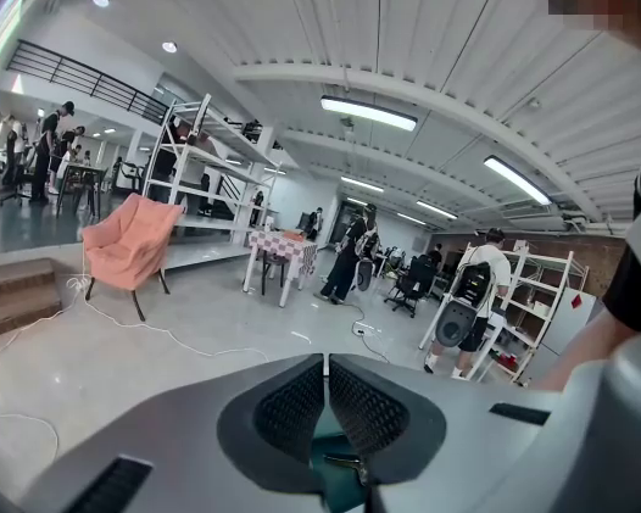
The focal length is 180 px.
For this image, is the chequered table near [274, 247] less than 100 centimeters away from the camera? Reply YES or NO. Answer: NO
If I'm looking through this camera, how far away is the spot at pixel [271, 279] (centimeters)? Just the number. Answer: 283.9
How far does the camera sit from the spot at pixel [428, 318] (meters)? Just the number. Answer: 3.282
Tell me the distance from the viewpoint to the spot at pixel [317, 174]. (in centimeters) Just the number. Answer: 496.7
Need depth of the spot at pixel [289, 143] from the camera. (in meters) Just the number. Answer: 4.045
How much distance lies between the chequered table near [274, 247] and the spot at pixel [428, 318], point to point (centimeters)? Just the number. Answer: 327.9
